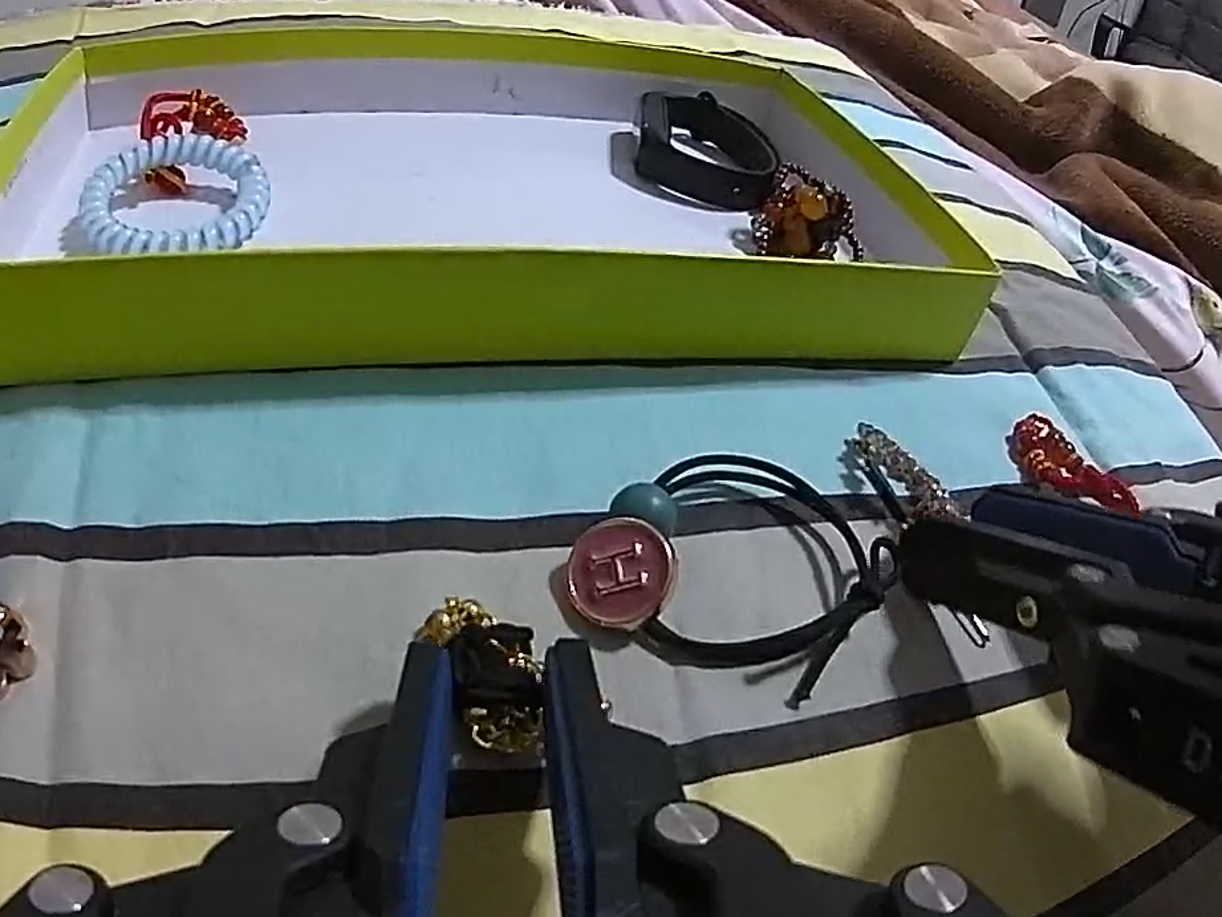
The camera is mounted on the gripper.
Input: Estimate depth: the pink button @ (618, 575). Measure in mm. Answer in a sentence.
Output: In camera coordinates, the pink button @ (618, 575) has a depth of 145 mm.
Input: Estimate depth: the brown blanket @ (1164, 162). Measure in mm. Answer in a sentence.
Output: In camera coordinates, the brown blanket @ (1164, 162) has a depth of 506 mm.
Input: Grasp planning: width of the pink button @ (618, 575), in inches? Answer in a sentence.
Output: In reality, the pink button @ (618, 575) is 0.8 in wide.
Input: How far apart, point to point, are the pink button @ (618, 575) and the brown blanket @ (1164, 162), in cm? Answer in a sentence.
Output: From the pink button @ (618, 575) to the brown blanket @ (1164, 162) it is 73.5 cm.
